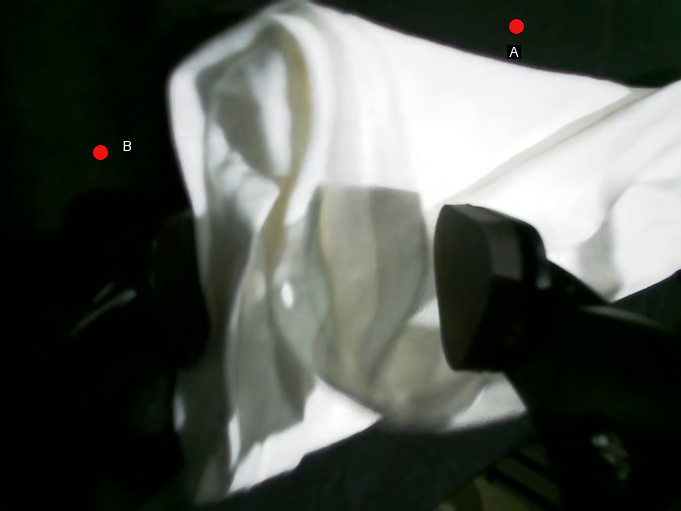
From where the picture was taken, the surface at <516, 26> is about 178 mm away.
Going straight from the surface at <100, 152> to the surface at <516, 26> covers 181 mm.
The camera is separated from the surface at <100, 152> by 98 mm.
